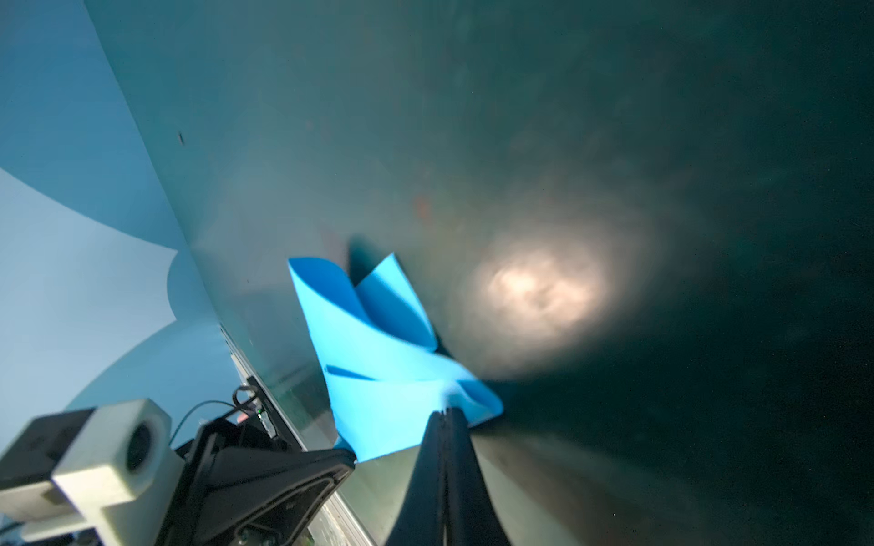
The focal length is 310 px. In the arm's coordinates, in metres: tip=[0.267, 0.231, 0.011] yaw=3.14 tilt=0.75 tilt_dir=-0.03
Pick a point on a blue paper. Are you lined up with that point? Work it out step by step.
Blue paper: pixel (389, 380)
Where the gripper would land, going straight down: (449, 414)
Error right in the picture ≈ -0.022 m
Error up in the picture ≈ 0.003 m
Picture right, in the arm's axes = (cos(yaw), sin(yaw)) = (cos(3.14), sin(3.14)) = (-1.000, 0.002)
Picture up, in the arm's axes = (-sin(yaw), cos(yaw)) = (-0.002, -1.000)
Move = error right * picture right + error up * picture up = -0.022 * (-1.000, 0.002) + 0.003 * (-0.002, -1.000) = (0.022, -0.003) m
Target = tip + move = (0.267, 0.231) + (0.022, -0.003) = (0.289, 0.228) m
Distance to move = sqrt(0.022^2 + (-0.003)^2) = 0.022 m
Lined up (within 0.02 m)? 0.022 >= 0.02, so no
